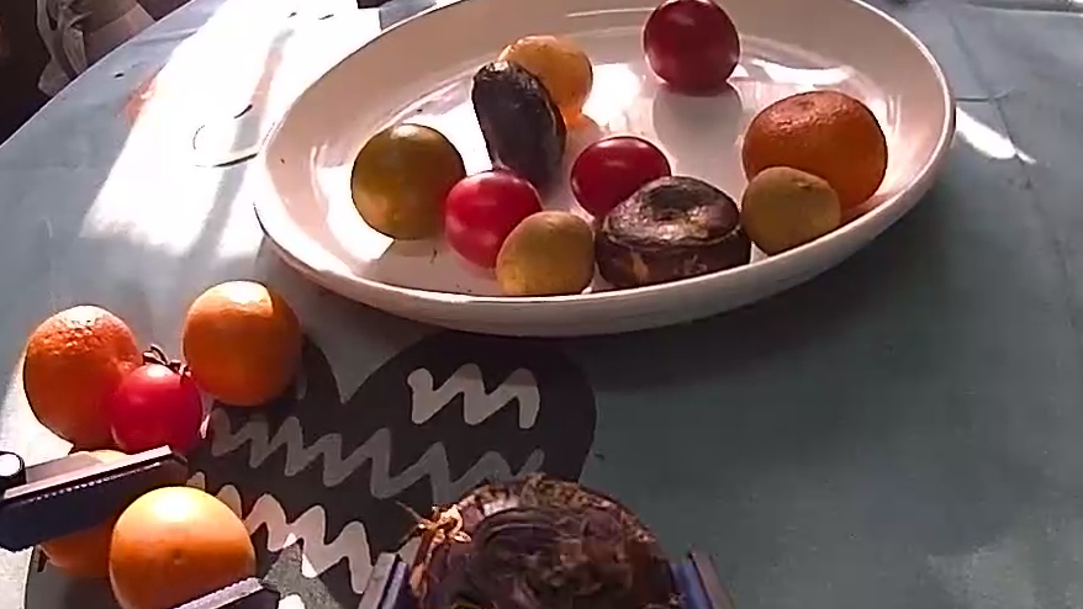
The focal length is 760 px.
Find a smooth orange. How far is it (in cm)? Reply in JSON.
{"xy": [241, 331], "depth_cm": 21.1}
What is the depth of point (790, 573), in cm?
15.9
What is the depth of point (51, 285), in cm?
30.5
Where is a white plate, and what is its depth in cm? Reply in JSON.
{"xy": [803, 36], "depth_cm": 30.0}
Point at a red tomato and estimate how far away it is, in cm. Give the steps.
Location: (487, 202)
Opposite edges: (454, 248), (515, 175)
Span in pixels = √((515 − 454)² + (248 − 175)²) = 95 px
Actual span ≈ 2.9 cm
Distance from the camera = focal length × actual span / span in pixels = 760 × 2.9 / 95 = 23.2 cm
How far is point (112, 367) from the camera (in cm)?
21.6
